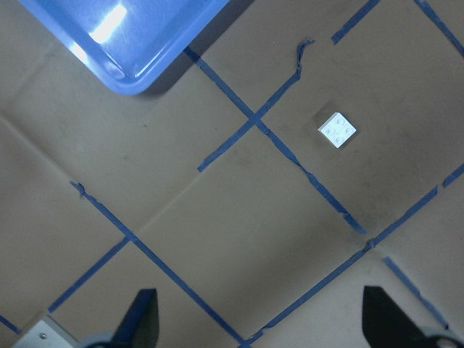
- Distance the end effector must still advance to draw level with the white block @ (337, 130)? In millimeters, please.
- Approx. 269 mm
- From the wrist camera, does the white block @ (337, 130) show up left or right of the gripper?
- Right
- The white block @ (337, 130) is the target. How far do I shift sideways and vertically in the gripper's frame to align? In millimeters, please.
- Right 116 mm, up 83 mm
